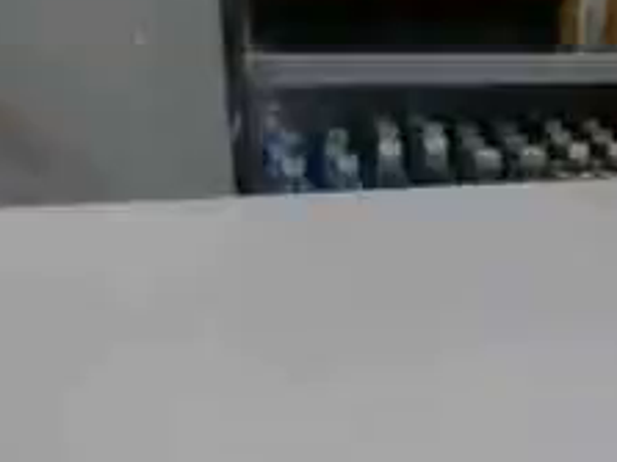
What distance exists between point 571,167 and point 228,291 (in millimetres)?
1007

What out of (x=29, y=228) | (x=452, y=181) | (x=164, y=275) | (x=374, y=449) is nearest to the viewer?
(x=374, y=449)

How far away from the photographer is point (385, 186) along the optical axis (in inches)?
53.32

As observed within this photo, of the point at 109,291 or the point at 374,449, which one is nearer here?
the point at 374,449

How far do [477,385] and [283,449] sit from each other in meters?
0.089

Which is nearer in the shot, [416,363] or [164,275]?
[416,363]

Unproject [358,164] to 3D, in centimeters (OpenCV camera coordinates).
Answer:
(7.8, -9.6, 138.0)

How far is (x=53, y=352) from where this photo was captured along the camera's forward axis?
0.427 m

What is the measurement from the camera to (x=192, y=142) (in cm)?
190.8

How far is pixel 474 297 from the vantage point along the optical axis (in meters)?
0.461

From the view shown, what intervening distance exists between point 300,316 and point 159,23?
1459mm

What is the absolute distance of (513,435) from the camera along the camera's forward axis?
0.347 meters

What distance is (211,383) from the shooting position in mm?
397

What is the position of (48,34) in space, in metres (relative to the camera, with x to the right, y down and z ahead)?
(-0.457, -0.348, 1.832)

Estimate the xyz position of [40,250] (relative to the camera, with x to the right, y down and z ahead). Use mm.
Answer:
(-142, 13, 535)

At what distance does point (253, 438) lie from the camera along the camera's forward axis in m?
0.357

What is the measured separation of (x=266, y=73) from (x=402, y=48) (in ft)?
0.619

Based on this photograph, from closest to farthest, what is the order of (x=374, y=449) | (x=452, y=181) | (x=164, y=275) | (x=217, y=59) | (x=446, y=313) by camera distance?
(x=374, y=449) < (x=446, y=313) < (x=164, y=275) < (x=452, y=181) < (x=217, y=59)

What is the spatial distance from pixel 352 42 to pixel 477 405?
102.5 centimetres

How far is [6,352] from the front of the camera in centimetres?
42.9

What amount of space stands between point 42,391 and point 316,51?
976 millimetres

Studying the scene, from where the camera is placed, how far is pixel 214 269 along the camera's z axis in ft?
1.656

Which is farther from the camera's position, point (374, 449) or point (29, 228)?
point (29, 228)
